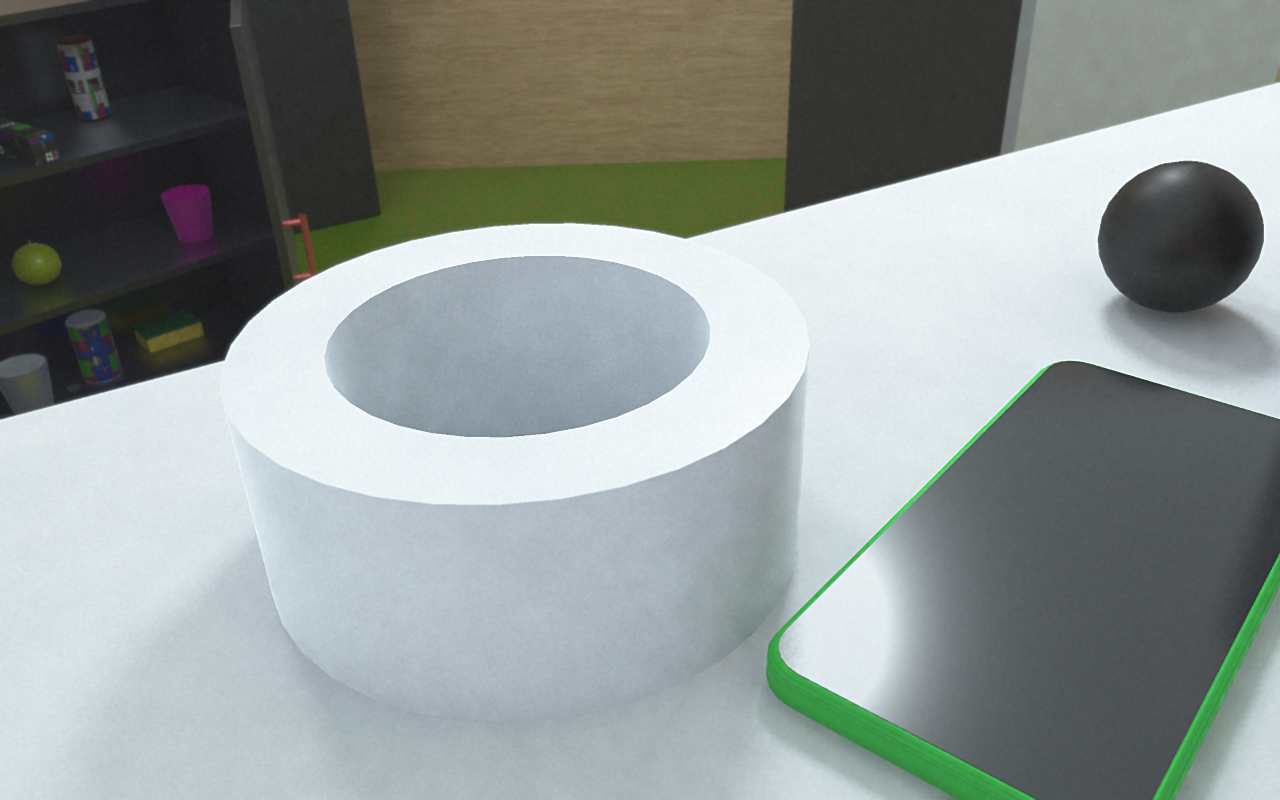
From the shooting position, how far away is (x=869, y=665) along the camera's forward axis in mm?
196

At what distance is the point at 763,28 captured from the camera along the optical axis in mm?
2840

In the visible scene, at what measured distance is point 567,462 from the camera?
0.597 feet

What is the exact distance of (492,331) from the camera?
0.860 feet

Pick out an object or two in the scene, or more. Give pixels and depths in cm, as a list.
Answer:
- ball [1180,236]: 29.9 cm

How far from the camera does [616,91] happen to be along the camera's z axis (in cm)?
291.7

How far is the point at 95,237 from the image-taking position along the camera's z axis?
203.9 centimetres

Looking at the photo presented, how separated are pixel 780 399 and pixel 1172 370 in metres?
0.154

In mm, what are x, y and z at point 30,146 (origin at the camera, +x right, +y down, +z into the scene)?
(-926, -385, 1691)

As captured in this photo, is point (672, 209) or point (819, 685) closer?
point (819, 685)

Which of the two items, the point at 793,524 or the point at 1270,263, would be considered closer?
the point at 793,524

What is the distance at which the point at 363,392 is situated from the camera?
9.48 inches

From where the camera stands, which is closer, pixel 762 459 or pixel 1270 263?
pixel 762 459

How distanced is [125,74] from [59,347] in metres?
0.521

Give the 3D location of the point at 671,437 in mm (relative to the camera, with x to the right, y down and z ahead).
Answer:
(5, 6, 188)

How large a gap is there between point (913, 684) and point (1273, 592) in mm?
77

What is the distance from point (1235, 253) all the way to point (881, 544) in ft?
0.494

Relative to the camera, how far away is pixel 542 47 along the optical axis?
2856 millimetres
